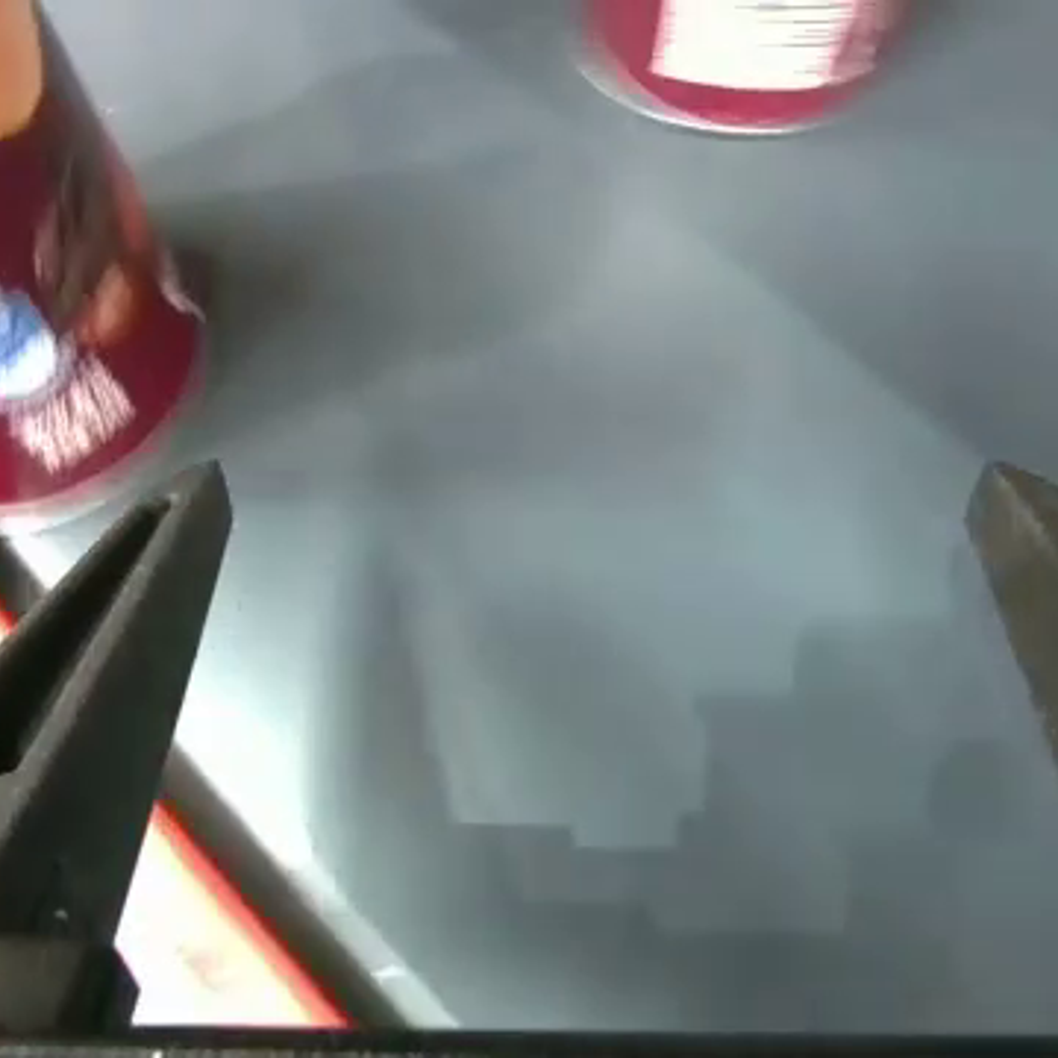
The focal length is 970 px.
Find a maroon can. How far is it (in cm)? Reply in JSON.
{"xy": [715, 63], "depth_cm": 19.1}
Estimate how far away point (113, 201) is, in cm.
13.8
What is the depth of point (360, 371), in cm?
18.0
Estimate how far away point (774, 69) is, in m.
0.192
